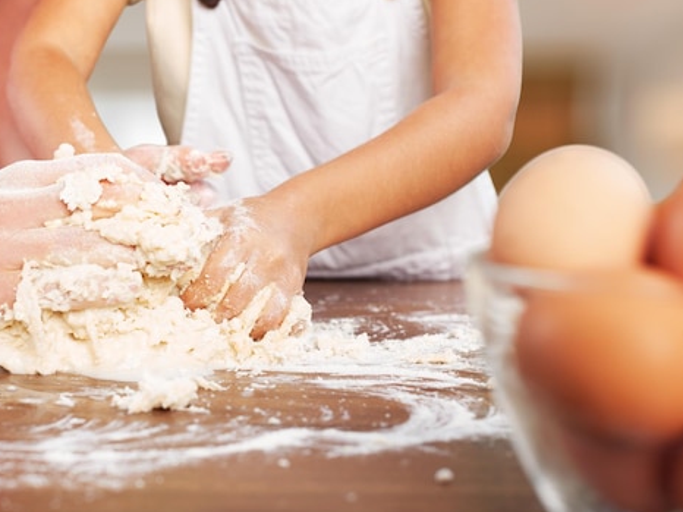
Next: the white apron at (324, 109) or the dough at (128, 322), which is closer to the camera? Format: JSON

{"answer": "dough"}

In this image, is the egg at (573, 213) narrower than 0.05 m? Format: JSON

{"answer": true}

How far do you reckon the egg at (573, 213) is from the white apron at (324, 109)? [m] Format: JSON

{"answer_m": 0.580}

